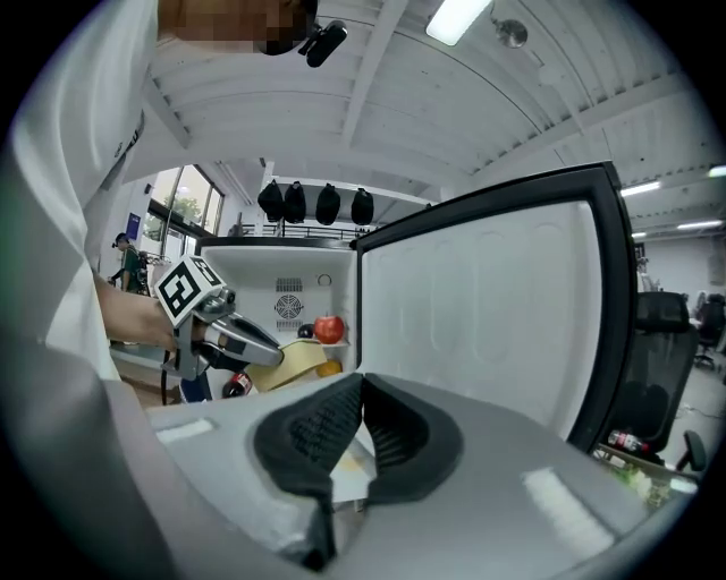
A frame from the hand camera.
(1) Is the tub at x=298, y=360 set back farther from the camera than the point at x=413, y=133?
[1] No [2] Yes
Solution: [1]
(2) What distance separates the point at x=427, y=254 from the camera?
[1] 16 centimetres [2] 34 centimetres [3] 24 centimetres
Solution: [3]
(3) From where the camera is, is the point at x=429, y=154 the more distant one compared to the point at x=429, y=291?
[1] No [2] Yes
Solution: [2]
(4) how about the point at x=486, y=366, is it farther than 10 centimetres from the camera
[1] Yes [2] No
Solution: [1]
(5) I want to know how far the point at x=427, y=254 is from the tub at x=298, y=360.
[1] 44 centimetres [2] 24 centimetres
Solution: [2]
